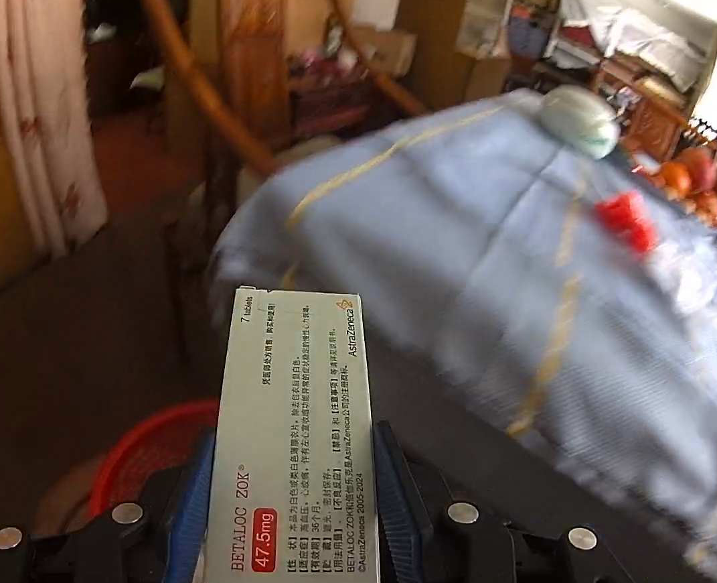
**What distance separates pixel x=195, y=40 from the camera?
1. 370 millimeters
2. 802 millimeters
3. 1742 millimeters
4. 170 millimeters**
3. 1742 millimeters

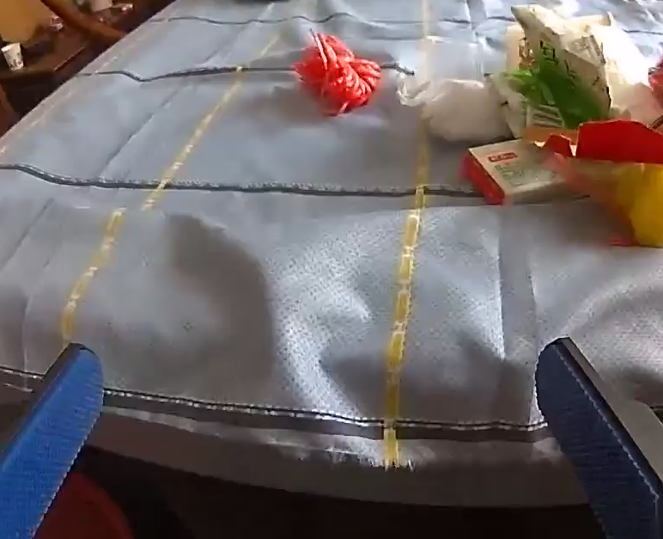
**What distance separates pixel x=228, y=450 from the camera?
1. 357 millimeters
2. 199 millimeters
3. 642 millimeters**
2. 199 millimeters

